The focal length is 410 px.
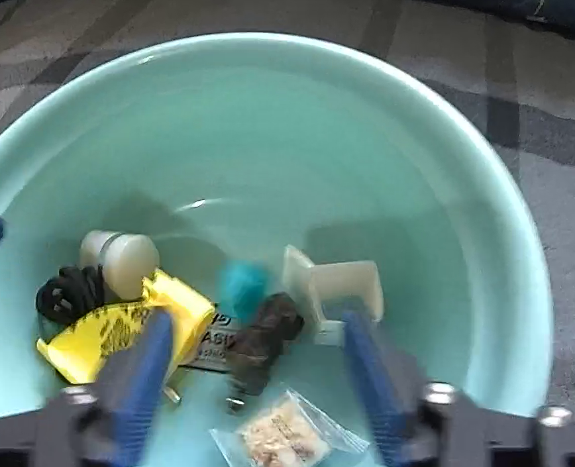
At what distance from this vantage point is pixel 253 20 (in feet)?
1.18

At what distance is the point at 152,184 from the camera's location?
9.31 inches

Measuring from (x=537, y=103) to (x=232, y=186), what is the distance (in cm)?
25.5

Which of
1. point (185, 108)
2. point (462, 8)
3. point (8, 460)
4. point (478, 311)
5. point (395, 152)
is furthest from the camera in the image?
point (462, 8)

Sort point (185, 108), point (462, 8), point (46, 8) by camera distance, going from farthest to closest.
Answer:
point (46, 8) > point (462, 8) > point (185, 108)

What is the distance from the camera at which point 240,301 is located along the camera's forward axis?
0.686 ft

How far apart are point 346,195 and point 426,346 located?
0.09 metres

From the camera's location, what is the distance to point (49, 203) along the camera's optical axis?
20.5 cm

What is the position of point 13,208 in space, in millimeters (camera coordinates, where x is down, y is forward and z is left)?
(-12, 188, 151)

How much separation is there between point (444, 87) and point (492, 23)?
0.442ft

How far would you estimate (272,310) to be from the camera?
0.20 meters

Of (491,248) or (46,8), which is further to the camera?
(46,8)

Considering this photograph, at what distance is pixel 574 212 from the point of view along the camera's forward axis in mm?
224

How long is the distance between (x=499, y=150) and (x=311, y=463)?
232 millimetres

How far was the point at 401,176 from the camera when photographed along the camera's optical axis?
0.18 m

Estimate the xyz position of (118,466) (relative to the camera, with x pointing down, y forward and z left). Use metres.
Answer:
(0.047, 0.066, 0.032)

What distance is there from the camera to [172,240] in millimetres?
240

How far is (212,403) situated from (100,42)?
38.0 cm

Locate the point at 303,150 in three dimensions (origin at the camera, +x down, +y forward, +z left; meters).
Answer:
(-0.044, 0.214, -0.009)

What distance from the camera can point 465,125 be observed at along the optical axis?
5.78 inches

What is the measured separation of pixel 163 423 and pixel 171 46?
20.2 centimetres

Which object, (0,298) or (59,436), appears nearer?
(59,436)

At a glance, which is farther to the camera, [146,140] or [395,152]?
[146,140]
